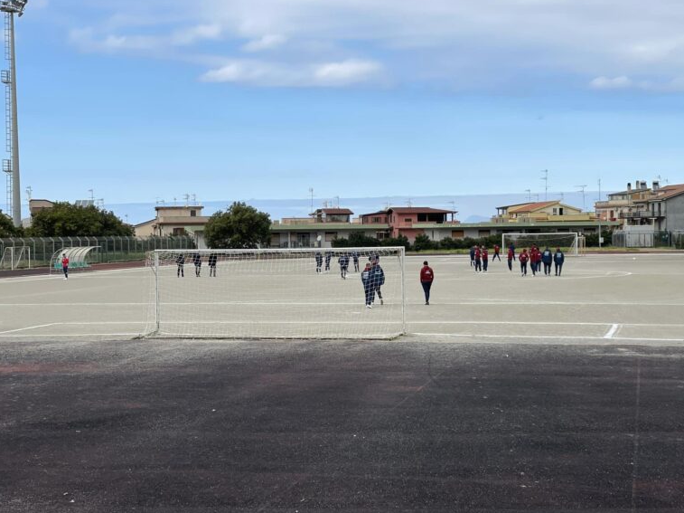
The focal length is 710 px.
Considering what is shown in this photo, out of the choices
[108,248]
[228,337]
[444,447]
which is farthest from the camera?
[108,248]

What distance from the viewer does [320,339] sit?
15432 millimetres

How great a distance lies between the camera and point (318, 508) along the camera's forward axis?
5.84 meters

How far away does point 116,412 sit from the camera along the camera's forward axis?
360 inches

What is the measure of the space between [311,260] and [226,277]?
184 inches

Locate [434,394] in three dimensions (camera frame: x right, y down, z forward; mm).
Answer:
(1279, 1918, 9835)

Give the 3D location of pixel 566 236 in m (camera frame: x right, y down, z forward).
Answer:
(22.67, -2.00, 71.39)

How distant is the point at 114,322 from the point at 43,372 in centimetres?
761

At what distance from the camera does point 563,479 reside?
21.2 feet

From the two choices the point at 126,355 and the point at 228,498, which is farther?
the point at 126,355

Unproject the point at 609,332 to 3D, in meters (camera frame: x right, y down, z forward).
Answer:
(6.03, 1.71, 15.97)

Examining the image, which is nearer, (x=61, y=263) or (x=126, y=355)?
(x=126, y=355)

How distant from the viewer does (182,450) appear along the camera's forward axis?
24.5 ft

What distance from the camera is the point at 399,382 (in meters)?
10.7

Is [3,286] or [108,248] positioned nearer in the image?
[3,286]

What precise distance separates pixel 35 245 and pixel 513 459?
1980 inches

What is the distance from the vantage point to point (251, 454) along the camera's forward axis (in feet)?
23.9

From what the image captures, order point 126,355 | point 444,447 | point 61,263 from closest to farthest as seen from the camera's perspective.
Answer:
point 444,447 → point 126,355 → point 61,263

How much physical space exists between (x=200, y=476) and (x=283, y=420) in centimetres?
206

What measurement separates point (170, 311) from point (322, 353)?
31.2ft

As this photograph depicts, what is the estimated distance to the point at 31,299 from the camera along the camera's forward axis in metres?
27.6

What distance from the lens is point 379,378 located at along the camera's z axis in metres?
11.0

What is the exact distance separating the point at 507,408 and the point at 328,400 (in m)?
2.37
